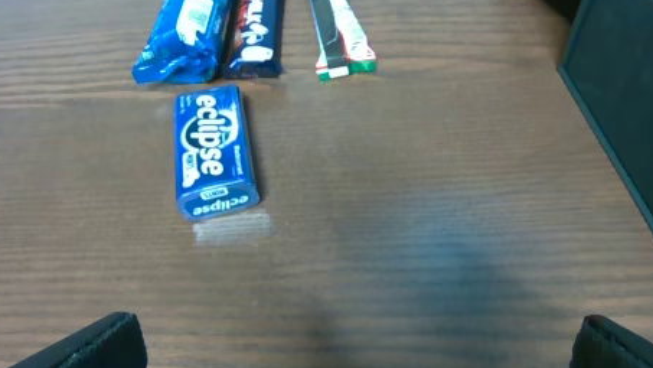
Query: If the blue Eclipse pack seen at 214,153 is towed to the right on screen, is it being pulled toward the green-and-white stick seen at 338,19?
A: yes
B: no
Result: A: yes
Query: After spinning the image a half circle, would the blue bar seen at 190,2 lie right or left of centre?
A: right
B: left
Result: A: right
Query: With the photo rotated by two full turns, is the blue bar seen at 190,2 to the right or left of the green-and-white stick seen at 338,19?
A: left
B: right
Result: A: left
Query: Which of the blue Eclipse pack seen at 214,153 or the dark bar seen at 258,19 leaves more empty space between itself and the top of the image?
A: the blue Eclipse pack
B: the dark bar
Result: A: the blue Eclipse pack
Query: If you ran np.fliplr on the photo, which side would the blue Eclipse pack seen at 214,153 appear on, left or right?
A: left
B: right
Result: B: right
